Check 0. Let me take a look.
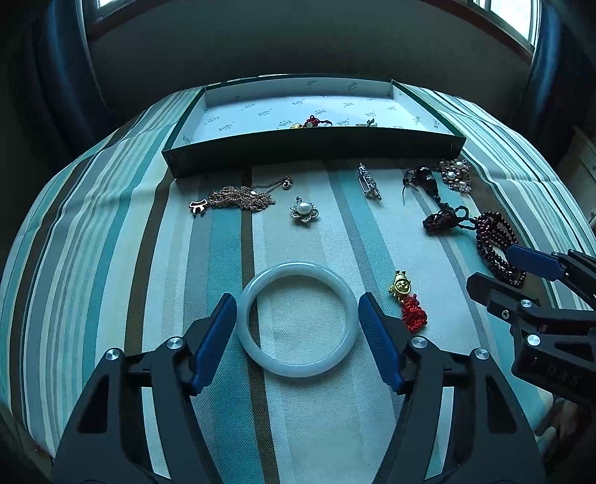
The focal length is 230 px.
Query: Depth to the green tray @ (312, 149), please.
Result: 20.2 cm
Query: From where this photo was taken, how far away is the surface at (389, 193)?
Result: 18.7 cm
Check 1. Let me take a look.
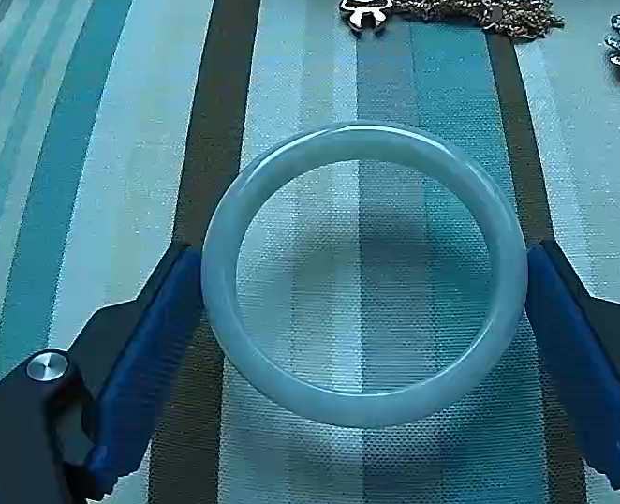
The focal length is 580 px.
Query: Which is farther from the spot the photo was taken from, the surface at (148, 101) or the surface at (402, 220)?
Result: The surface at (148, 101)
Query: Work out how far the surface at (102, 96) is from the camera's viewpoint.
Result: 17.4 cm
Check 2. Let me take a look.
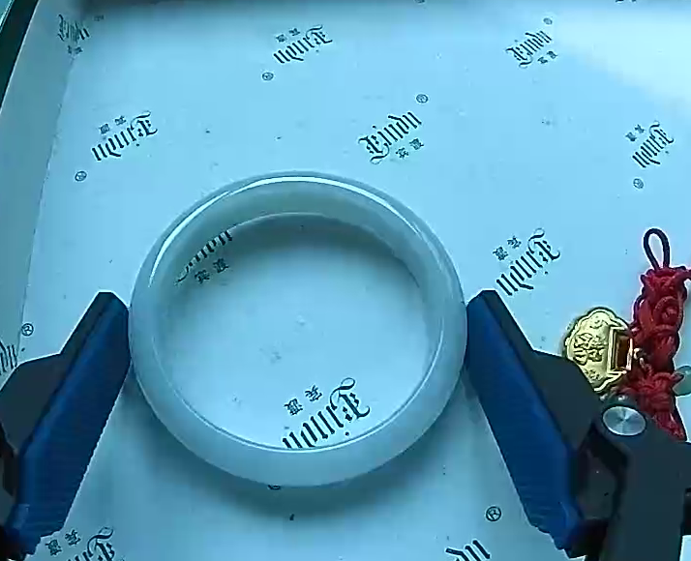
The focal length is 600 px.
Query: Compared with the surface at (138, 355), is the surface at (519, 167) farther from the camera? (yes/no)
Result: Yes
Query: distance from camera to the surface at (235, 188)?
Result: 13.2 cm
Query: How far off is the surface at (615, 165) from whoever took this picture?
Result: 15.2 cm
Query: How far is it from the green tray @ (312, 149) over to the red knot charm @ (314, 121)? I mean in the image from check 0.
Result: 6.7 cm
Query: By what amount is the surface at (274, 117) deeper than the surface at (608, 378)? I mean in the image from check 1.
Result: 8.5 cm
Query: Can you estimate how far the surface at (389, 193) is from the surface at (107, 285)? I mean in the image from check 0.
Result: 25.4 cm
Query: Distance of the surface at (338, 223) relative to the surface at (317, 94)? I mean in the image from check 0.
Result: 27.8 cm
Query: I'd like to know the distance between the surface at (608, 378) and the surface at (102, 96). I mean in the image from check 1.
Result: 16.3 cm
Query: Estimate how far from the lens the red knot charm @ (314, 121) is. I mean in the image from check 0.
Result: 24.2 cm
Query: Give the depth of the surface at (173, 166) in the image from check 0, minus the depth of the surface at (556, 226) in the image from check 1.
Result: 5.0 cm
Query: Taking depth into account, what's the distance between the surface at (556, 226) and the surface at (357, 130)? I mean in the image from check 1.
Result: 5.8 cm
